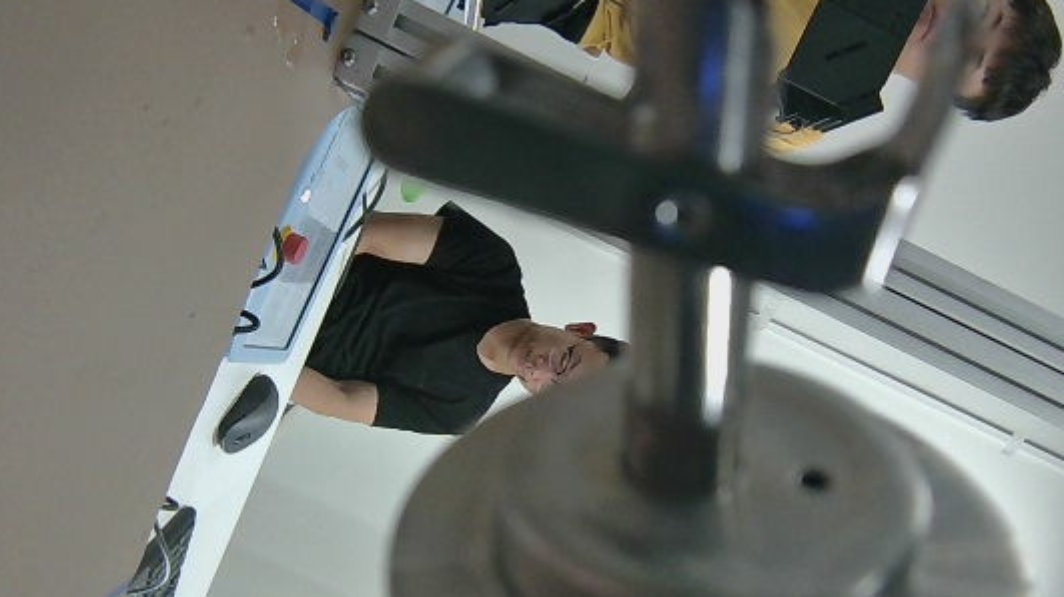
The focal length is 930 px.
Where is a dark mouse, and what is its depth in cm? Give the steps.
Position in the image: (253, 409)
Endpoints: (223, 450), (274, 385)
Span in pixels = sqrt((274 - 223)**2 + (450 - 385)**2) = 83 px
True span ~ 9.5 cm
Distance = focal length * true span / span in pixels = 930 * 9.5 / 83 = 106.4 cm
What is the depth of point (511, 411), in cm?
14.0
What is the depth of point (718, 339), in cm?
11.5
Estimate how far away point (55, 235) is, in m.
0.358
